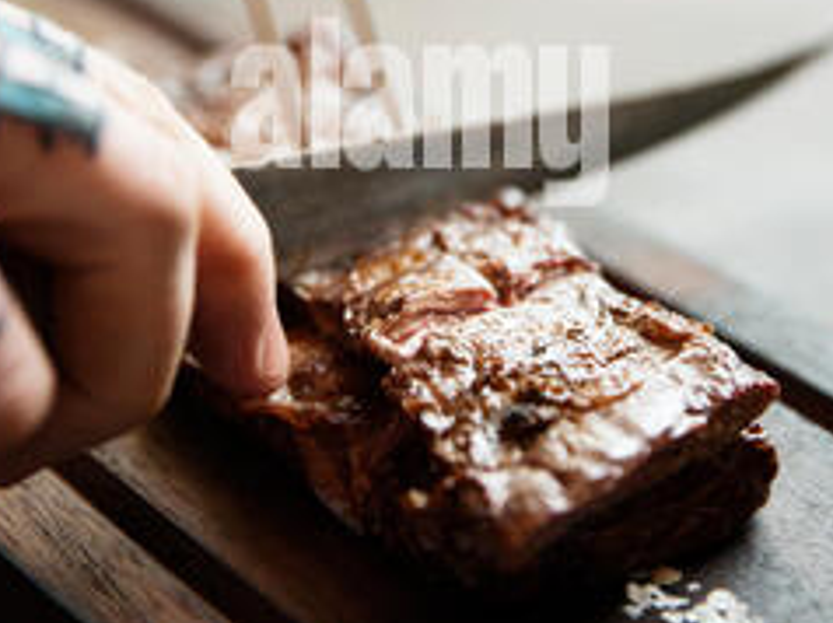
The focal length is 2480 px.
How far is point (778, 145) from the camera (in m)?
0.777
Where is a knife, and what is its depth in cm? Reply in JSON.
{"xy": [481, 162], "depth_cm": 62.4}
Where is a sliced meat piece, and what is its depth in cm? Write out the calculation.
Position in the image: (512, 404)
Endpoints: (295, 348), (771, 474)
Size in pixels = sqrt((771 - 295)**2 + (474 - 348)**2) = 492 px
Real size ~ 10.7 cm
Distance = focal length * real size / size in pixels = 2480 * 10.7 / 492 = 53.9 cm
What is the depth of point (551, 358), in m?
0.547
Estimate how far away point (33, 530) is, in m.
0.544
